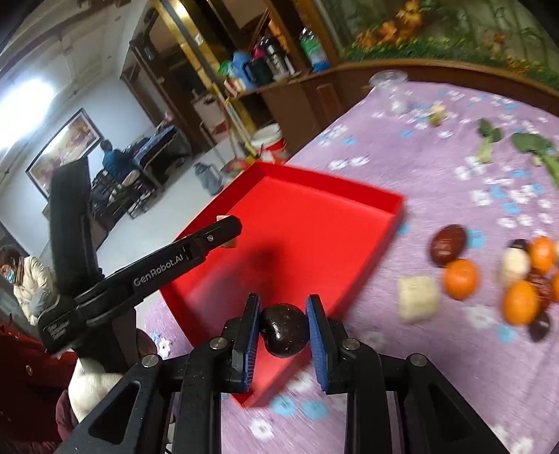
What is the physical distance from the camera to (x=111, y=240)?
118.46 inches

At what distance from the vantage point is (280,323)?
0.331 feet

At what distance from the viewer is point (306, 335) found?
102 millimetres

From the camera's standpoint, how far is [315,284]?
0.674ft

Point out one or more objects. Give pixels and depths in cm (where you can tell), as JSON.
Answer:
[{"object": "red tray", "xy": [391, 212]}, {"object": "dark brown glossy fruit", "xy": [285, 330], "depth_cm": 9.9}]

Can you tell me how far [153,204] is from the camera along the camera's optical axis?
3.013 m

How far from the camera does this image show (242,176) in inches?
13.15

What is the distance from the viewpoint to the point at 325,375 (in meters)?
0.064

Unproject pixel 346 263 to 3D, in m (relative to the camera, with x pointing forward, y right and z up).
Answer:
(0.208, 0.064, -0.034)

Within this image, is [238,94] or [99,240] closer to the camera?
[238,94]

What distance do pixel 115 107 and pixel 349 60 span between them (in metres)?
4.578

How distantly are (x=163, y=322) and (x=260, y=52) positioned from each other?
1.969 metres

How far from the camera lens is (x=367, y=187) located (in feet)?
0.734

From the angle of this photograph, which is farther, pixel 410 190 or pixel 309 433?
pixel 410 190

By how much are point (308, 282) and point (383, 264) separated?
7.4 centimetres

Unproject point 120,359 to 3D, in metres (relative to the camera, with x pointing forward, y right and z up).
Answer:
(0.095, -0.099, -0.079)

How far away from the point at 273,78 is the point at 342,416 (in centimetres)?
176.8

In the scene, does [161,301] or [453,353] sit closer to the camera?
[453,353]
